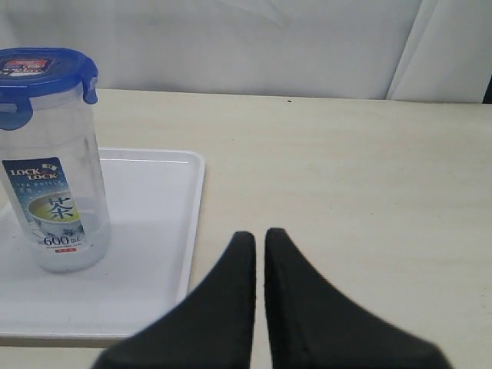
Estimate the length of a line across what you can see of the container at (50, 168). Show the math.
Real span ≈ 19.0 cm
Opposite edges: (42, 48), (61, 271)
Span in the image = √((61 - 42)² + (271 - 48)²) = 224 px
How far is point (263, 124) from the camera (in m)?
0.605
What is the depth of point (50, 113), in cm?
26.0
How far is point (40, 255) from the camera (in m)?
0.332
